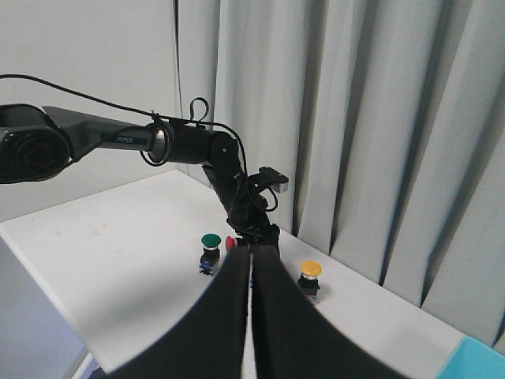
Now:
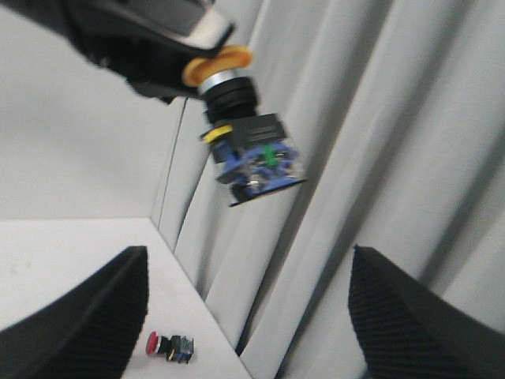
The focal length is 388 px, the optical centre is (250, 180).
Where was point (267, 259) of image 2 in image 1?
[295, 151]
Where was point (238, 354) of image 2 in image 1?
[296, 236]
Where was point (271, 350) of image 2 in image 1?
[322, 218]
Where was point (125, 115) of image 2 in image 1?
[131, 81]
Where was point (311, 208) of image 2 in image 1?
[319, 91]
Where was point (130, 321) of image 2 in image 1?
on the gripper
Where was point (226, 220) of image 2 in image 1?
[247, 139]
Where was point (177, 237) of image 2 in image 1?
hidden
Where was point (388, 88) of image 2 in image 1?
out of view
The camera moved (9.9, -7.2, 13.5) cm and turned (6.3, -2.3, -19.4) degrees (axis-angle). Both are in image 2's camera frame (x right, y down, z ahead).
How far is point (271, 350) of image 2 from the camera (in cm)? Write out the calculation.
Same point in image 1: (322, 218)
Lens distortion: small
Corrected for the turn = (322, 218) rotated by (-6.3, 2.3, 19.4) degrees = (315, 287)
Shift in y = 287 - 350 = -63 px
Pixels from centre = 287 - 180 = 107 px
Depth = (focal length · move down - pixels from centre · move ahead) / shift = (388 · (-7.2) - 107 · 13.5) / (-63) = (-2793.6 - 1444.5) / (-63) = -4238.1 / (-63) = 67.3 cm
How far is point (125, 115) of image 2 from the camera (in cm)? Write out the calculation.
Same point in image 1: (131, 81)
Lens distortion: small
Corrected for the turn = (131, 81) rotated by (-6.3, 2.3, 19.4) degrees = (181, 95)
Shift in x = 181 - 125 = 56 px
Pixels from centre = 181 - 250 = -69 px
Depth = (focal length · move right - pixels from centre · move ahead) / shift = (388 · 9.9 - (-69) · 13.5) / 56 = (3841.2 - (-931.5)) / 56 = 4772.7 / 56 = 85.2 cm
